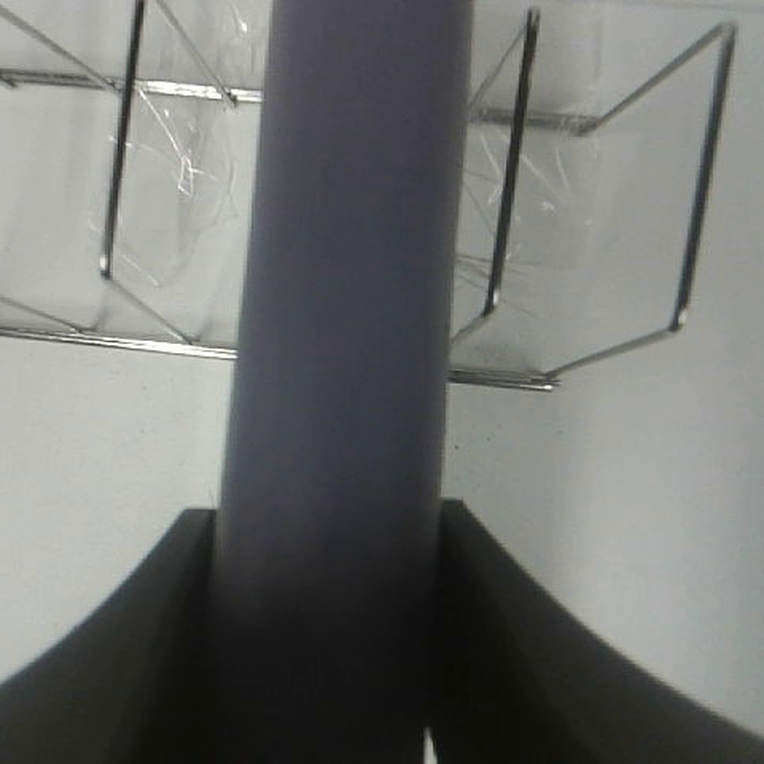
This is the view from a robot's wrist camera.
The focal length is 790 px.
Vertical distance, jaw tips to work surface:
135 mm
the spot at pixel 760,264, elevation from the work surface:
0 mm
